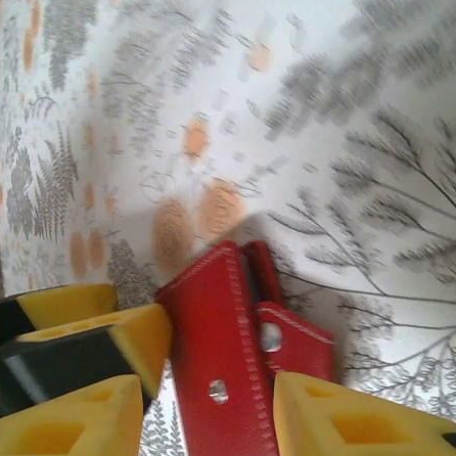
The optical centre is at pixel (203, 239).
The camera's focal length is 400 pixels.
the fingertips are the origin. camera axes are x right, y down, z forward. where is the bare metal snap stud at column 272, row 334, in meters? 0.022, -0.004, 0.041
